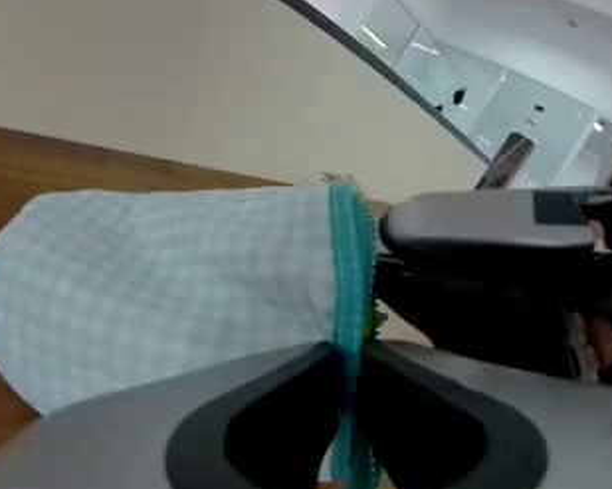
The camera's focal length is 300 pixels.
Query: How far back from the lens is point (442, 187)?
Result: roughly 89 cm
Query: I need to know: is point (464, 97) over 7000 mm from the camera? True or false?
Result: false
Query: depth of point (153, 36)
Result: roughly 27 cm
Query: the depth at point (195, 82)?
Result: roughly 33 cm
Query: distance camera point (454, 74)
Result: roughly 332 cm
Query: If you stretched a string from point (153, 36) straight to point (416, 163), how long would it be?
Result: roughly 65 cm
